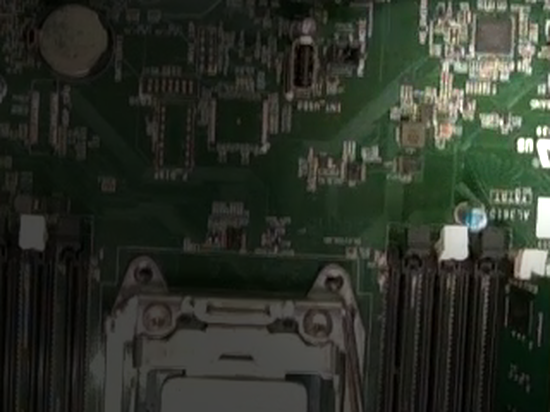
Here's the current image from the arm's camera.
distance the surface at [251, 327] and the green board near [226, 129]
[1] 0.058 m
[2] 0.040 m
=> 1
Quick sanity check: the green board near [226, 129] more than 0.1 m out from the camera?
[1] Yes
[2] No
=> 1
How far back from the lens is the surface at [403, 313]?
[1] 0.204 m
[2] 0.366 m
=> 1
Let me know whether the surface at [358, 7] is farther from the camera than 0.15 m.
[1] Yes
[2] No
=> 1
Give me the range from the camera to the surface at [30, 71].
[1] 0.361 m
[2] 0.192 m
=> 2
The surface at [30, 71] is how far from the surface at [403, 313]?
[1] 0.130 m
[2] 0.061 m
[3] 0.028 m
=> 1
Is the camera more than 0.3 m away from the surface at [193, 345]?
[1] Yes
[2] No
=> 2
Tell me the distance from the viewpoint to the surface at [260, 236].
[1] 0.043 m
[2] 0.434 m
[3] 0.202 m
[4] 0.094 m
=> 3
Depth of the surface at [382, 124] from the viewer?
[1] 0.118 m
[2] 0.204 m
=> 2
